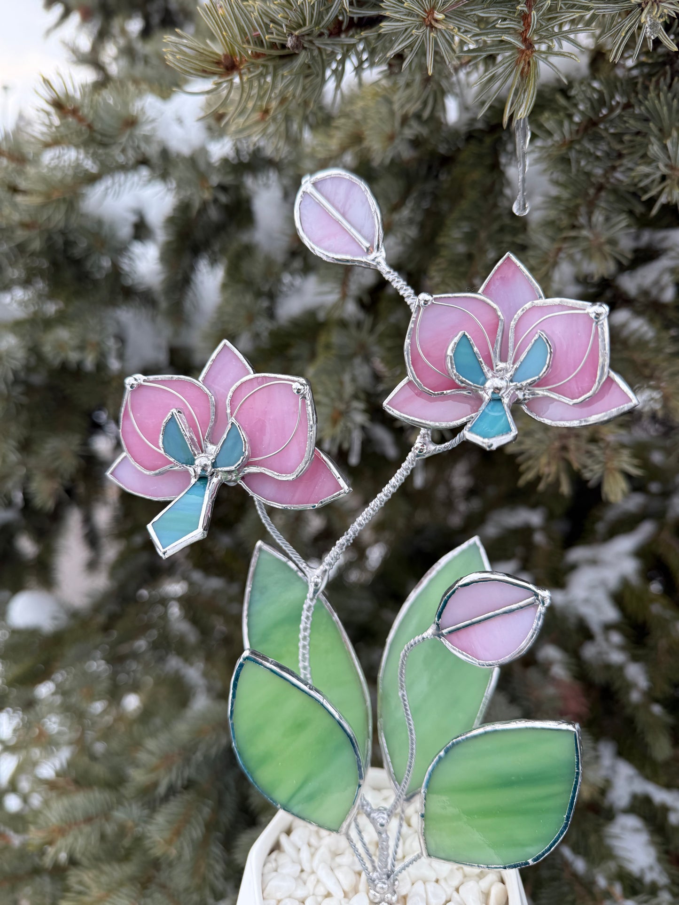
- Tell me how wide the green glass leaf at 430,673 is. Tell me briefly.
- Looks like 1.7 inches.
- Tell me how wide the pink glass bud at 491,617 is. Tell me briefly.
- Looks like 1.1 inches.
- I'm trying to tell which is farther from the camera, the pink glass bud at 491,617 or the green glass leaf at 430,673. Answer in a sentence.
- The green glass leaf is the more distant one.
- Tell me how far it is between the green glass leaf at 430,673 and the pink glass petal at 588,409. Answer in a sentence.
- My estimate is 4.6 inches.
